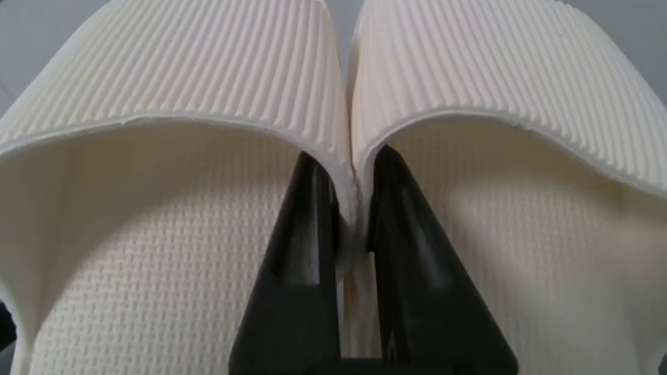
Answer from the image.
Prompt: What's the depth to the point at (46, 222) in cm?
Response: around 12.3 cm

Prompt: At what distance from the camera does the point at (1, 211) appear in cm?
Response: around 11.0 cm

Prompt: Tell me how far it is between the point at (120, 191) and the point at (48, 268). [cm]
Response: around 3.1 cm

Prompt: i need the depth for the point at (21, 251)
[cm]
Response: around 11.8 cm

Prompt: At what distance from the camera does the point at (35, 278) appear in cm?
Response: around 12.0 cm

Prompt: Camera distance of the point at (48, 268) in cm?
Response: around 12.2 cm

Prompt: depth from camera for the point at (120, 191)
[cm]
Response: around 12.3 cm

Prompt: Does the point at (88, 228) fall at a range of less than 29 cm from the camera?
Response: yep

